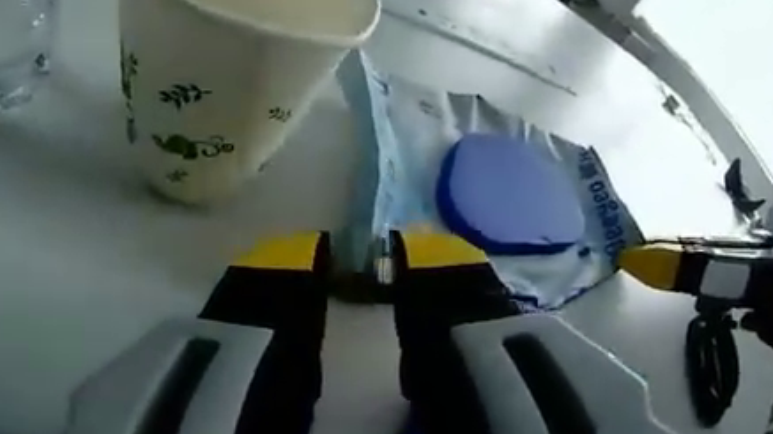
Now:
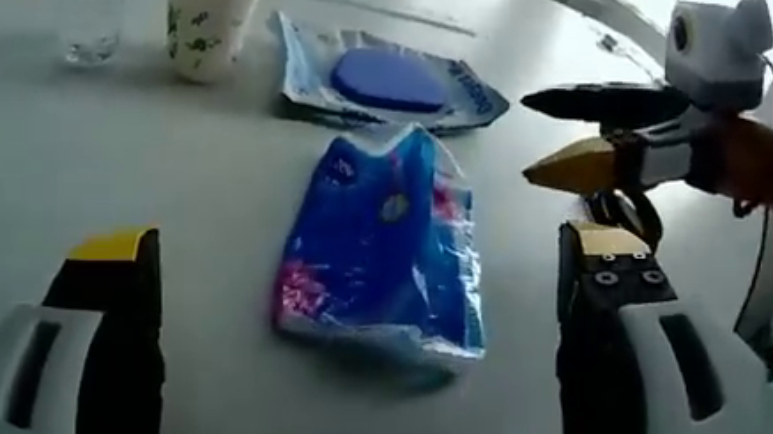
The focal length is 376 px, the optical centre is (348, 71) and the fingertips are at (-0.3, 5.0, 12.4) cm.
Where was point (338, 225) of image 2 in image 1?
out of view
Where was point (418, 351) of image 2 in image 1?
out of view
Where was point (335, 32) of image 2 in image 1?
[440, 96]
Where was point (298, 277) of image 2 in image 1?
out of view
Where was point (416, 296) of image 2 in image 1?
out of view
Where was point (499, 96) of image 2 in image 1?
[633, 223]
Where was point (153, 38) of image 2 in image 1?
[109, 79]
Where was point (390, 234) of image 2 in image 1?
out of view
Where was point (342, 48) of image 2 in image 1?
[452, 131]
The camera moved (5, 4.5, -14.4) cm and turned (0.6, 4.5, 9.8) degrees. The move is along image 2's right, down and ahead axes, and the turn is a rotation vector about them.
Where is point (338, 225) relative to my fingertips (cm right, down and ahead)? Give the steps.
In image 1: out of view, so can't triangulate
Estimated depth ~ 18.6 cm
Right of the camera ~ -0.5 cm
Down from the camera ~ 8.1 cm
Offset = (right, down, depth) - fingertips = (-0.5, 8.1, 18.6) - (-0.3, 5.0, 12.4) = (-0.2, 3.1, 6.2) cm
Would the fingertips close on that exact spot? no
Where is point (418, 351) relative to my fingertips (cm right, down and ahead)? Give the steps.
In image 1: out of view, so can't triangulate
Estimated depth ~ 12.4 cm
Right of the camera ~ 2.9 cm
Down from the camera ~ 11.8 cm
Offset = (right, down, depth) - fingertips = (2.9, 11.8, 12.4) - (-0.3, 5.0, 12.4) = (3.2, 6.8, 0.0) cm
Would the fingertips close on that exact spot? no
